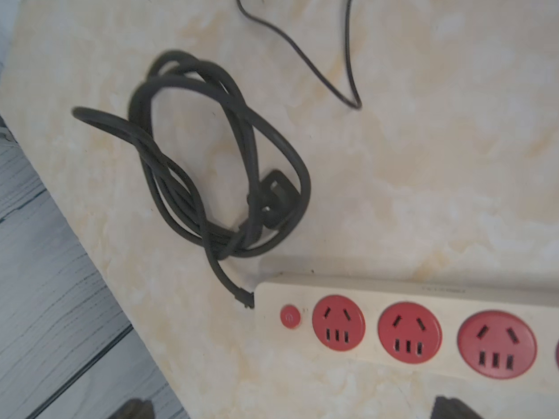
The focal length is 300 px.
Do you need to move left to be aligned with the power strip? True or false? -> false
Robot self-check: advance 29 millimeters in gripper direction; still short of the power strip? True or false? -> true
